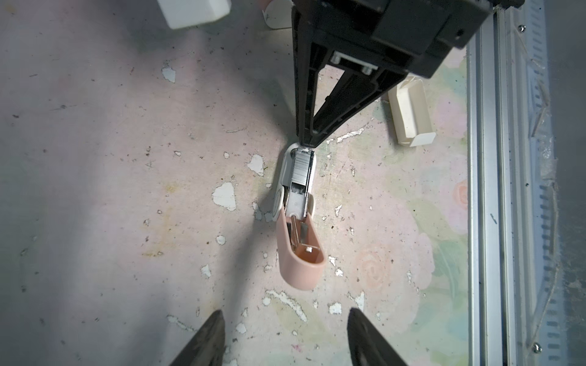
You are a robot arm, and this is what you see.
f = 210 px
**What distance separates the metal channel located at 298,190 from the camera? Report lengths in centimeters. Tell me briefly.**
Around 16.2 cm.

**Compute the depth of point 83,158 in camera coordinates. Report lengths in centimeters. Tell me briefly.**
The depth is 14.0 cm.

**What's the z-distance of the staples located at 301,171 from the camera? Report lengths in centimeters. Tell me briefly.**
Somewhere near 16.1 cm.

**How far off is point 59,117 from whoever took this picture? Report lengths in centimeters. Tell me briefly.**
13.9 cm.

**Checking: how far is point 490,314 from my camera right now? Report lengths in centimeters. Tell me briefly.**
It's about 21.4 cm away.

**Between the staples located at 301,171 and the metal channel located at 298,190, what's the distance? Report lengths in centimeters. Tell me briefly.**
Best guess: 1.4 cm.

